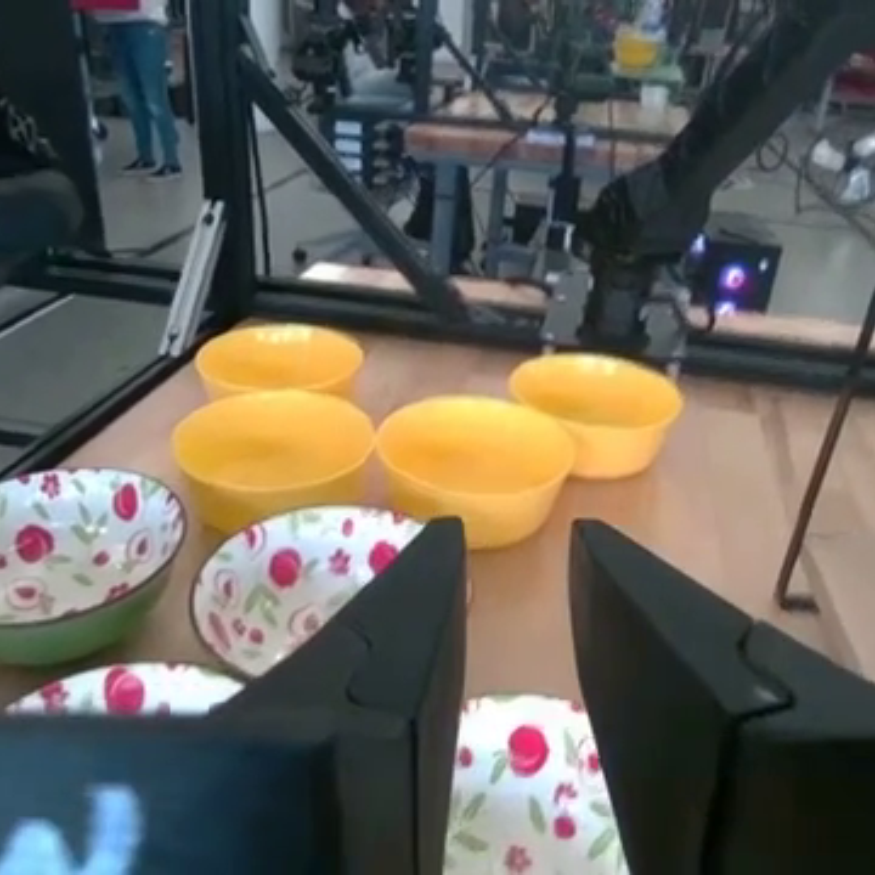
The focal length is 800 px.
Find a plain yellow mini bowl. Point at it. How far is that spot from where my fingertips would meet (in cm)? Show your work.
Where the fingertips would meet: at (516, 570), depth ≈ 10.9 cm
Plain yellow mini bowl: at (261, 356), depth ≈ 67.1 cm
Ahead = object depth - fingertip depth = 67.1 - 10.9 = 56.2 cm
Right of the fingertips ≈ -15.9 cm
Down from the fingertips ≈ -8.4 cm
Straight-line distance = sqrt(ahead^2 + right^2 + down^2) = sqrt(56.2^2 + (-15.9)^2 + (-8.4)^2) = 59.0 cm
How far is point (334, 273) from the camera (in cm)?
87.0
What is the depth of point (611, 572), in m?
0.089
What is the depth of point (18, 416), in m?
2.454
